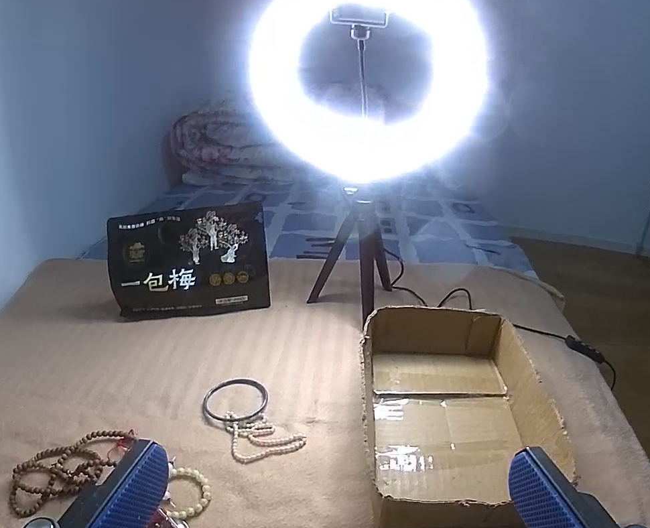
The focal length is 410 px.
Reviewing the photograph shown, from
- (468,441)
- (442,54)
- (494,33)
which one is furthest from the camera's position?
(494,33)

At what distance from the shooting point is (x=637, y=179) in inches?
63.77

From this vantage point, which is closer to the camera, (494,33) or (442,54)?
(442,54)

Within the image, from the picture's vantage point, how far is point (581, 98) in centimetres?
151.9

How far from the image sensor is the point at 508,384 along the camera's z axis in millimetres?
424

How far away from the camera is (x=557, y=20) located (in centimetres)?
137.2

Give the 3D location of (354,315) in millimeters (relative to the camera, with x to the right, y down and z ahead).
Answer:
(42, 74, 589)

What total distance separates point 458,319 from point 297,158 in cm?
93.8

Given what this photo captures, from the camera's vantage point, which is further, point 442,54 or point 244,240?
point 244,240

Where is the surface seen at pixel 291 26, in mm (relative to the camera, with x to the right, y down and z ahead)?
(-41, -291, 440)

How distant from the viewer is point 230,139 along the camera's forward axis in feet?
4.103

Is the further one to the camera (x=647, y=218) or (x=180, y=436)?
(x=647, y=218)

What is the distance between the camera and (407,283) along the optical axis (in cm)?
67.3

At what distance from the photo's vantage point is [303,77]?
48.1 cm

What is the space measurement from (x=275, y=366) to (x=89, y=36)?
914mm

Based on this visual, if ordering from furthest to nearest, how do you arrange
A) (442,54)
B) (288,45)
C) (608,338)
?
1. (608,338)
2. (288,45)
3. (442,54)

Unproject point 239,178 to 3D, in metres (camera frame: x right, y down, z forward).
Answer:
(-0.275, -0.281, 1.302)

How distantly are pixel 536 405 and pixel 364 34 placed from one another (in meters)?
0.450

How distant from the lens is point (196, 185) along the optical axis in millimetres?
1314

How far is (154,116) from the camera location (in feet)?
3.879

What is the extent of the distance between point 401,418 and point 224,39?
1.636m

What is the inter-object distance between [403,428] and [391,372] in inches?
3.30

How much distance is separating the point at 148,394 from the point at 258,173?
97.1cm
